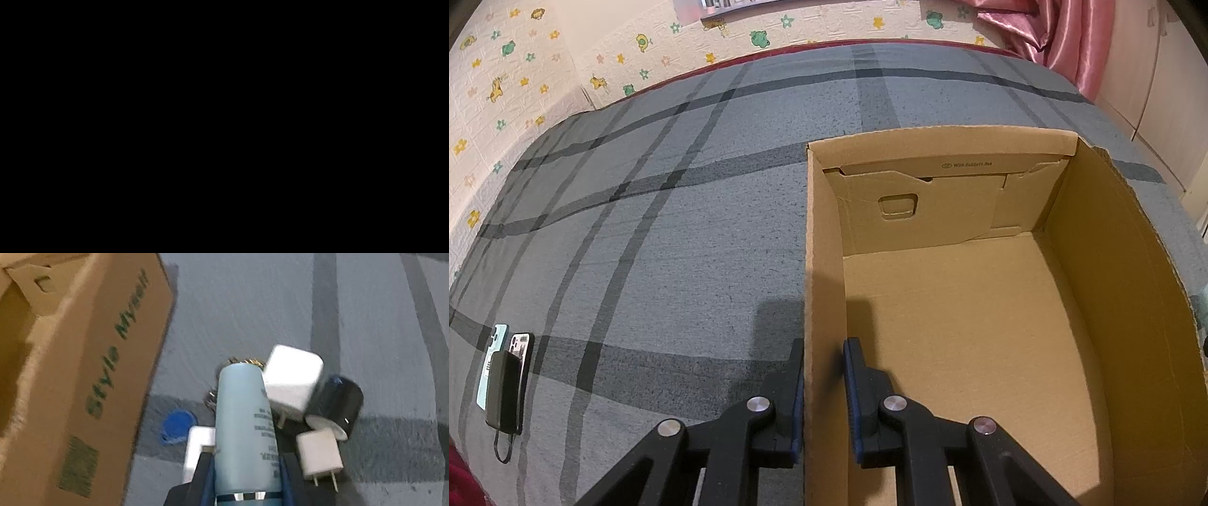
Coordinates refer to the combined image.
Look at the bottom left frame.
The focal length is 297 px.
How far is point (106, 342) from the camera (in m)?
0.177
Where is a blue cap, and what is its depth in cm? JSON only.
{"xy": [176, 427], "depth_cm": 22.8}
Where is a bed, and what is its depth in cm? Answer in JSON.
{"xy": [422, 340], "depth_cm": 25.5}
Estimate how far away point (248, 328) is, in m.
0.276
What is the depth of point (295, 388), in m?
0.222
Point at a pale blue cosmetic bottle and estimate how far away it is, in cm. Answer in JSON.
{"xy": [249, 466], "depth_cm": 10.6}
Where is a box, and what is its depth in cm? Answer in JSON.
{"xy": [28, 389], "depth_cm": 11.5}
